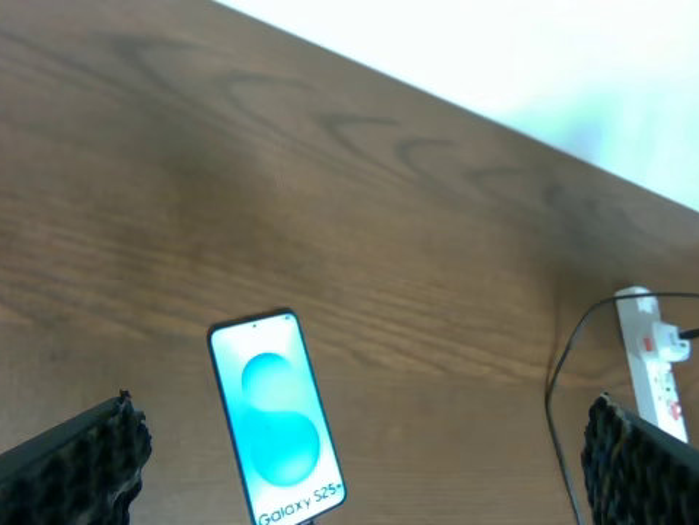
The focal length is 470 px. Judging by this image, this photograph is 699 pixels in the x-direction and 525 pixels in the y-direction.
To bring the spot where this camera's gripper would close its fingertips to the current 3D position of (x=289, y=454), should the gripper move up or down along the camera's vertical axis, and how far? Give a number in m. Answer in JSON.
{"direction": "down", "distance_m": 0.113}

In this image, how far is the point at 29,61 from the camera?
0.386 m

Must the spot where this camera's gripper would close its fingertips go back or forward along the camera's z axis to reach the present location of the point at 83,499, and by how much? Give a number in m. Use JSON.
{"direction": "back", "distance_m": 0.017}

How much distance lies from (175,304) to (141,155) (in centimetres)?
13.1

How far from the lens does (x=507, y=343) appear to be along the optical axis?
20.36 inches

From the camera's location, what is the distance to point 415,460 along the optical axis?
42.0 centimetres

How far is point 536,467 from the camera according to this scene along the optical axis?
0.478 metres

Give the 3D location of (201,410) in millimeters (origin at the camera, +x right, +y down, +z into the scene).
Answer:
(-110, 110, 356)

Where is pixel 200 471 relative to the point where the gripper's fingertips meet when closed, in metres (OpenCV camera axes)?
(-0.110, 0.116, 0.247)

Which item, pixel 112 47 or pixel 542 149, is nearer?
pixel 112 47

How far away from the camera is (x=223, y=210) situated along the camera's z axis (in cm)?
41.8

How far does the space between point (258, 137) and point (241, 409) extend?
25.1 centimetres

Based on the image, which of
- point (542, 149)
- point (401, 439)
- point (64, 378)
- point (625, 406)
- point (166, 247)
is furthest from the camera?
point (542, 149)

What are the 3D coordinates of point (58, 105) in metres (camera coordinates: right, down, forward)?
(-0.231, -0.125, 0.385)

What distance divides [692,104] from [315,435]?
0.629 meters

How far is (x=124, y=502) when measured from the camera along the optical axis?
0.089 meters

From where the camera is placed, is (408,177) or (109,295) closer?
(109,295)

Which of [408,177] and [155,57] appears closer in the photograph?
[155,57]

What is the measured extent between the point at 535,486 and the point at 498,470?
50mm

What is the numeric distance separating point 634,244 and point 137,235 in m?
0.688

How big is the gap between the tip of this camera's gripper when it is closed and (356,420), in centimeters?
32.9

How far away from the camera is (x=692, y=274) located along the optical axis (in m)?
0.759

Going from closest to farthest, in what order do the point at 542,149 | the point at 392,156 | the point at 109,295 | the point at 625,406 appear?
1. the point at 109,295
2. the point at 392,156
3. the point at 625,406
4. the point at 542,149

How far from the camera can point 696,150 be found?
2.242 feet

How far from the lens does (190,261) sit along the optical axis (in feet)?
1.277

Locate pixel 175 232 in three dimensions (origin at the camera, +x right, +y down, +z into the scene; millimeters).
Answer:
(-142, -24, 393)

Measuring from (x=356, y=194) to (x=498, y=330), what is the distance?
216 mm
